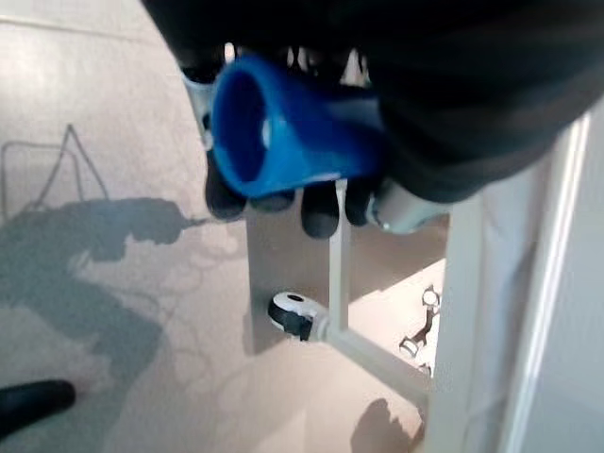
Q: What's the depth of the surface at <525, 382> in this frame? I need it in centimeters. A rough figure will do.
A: about 18cm
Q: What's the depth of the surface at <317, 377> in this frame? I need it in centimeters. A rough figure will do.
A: about 93cm
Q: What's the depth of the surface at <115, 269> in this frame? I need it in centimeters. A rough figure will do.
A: about 52cm
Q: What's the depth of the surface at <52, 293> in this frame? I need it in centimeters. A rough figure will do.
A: about 46cm
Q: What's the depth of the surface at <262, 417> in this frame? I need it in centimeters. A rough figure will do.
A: about 82cm
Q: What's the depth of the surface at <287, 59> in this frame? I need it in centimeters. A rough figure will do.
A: about 11cm
